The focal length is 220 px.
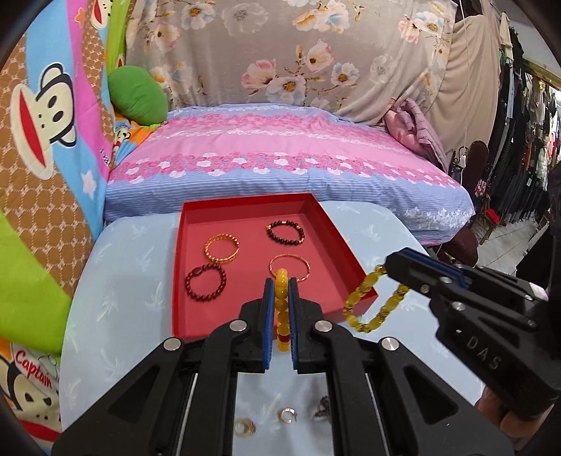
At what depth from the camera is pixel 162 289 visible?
10.41 inches

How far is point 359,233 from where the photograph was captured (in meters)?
0.400

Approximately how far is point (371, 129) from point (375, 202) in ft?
2.492

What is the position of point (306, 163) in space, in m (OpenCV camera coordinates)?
(0.067, -0.168, 0.543)

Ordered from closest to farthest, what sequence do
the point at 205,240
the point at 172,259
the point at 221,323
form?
1. the point at 221,323
2. the point at 172,259
3. the point at 205,240

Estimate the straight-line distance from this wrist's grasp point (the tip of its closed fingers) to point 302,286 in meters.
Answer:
0.177

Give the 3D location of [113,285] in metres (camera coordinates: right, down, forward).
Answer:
(-0.258, 0.089, 0.249)

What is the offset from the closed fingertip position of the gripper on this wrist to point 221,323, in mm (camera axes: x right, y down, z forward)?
(-73, 84, 111)

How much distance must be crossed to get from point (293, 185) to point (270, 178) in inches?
2.11

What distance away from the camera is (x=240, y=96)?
979mm

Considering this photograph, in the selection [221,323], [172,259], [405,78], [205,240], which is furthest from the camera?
[405,78]

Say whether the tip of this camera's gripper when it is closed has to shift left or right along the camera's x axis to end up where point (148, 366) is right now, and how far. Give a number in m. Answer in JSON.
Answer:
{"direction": "left", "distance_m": 0.043}

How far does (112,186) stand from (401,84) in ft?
4.609

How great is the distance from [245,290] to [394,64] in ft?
4.370

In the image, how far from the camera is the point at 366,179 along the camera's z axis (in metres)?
0.534

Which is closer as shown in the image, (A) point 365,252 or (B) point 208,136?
(A) point 365,252

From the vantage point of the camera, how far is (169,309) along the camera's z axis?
0.245 meters

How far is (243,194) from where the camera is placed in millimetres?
456

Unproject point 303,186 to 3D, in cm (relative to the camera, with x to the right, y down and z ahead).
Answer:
(5.0, -9.3, 48.1)

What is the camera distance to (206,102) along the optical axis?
3.145ft

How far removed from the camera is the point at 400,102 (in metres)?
0.956

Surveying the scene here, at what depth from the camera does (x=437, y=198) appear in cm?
57.7

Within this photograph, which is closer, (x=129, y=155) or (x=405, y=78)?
(x=129, y=155)

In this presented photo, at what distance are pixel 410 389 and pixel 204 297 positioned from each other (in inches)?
10.41

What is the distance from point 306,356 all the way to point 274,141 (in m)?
0.675

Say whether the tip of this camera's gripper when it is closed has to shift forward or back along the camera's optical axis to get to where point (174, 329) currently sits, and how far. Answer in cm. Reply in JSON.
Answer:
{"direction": "forward", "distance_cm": 5.2}
